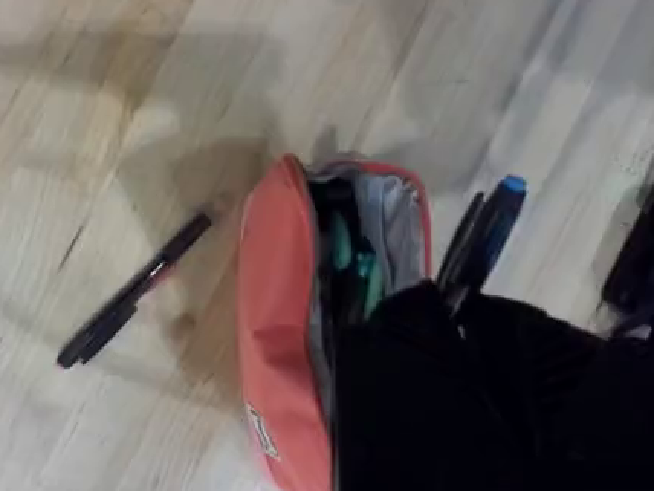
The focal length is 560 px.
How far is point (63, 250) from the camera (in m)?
0.339
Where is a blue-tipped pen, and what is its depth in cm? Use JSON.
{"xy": [488, 233], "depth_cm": 19.0}
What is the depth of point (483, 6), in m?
0.396
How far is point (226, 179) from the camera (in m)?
0.361
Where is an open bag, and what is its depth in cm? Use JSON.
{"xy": [289, 334], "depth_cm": 31.6}
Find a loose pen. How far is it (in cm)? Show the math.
Position in the image: (133, 289)
Edge pixels: (62, 366), (212, 217)
Size in the image = √((212 - 62)² + (366 - 217)²) = 211 px
True size ≈ 12.9 cm
Distance = focal length × true size / size in the image = 560 × 12.9 / 211 = 34.2 cm
